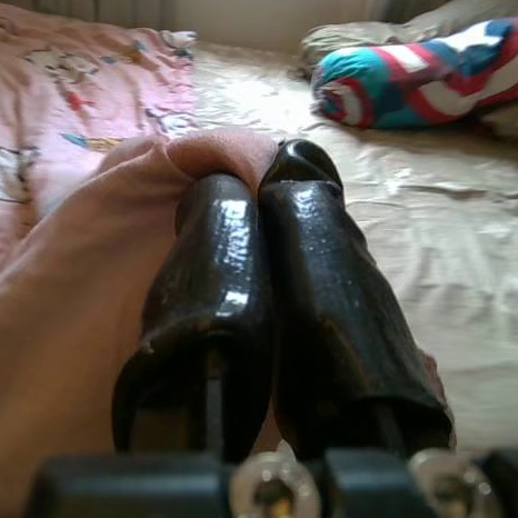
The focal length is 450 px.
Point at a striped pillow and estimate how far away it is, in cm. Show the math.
Position in the image: (444, 68)
Edge pixels: (452, 34), (464, 115)
Apparent size = sqrt((464 - 452)**2 + (115 - 34)**2) = 82 px
Actual size ~ 21.2 cm
Depth = focal length * actual size / apparent size = 450 * 21.2 / 82 = 116.3 cm
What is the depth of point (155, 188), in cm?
10.0
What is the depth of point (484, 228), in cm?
87.0
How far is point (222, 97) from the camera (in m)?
1.146
